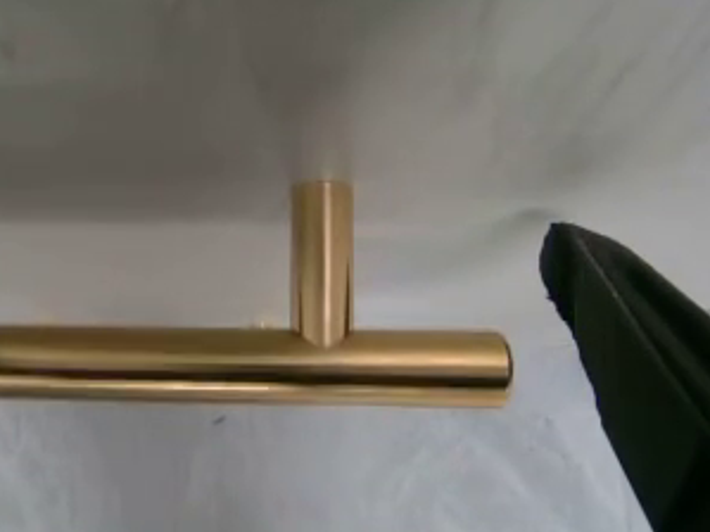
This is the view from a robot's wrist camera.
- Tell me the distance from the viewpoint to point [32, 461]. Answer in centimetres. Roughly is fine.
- around 49 cm
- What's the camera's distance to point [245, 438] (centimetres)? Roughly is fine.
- around 52 cm
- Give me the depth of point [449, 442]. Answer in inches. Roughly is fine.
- around 21 in
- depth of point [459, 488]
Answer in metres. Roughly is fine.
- around 0.54 m
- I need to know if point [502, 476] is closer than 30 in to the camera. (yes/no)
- yes
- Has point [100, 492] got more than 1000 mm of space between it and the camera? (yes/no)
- no
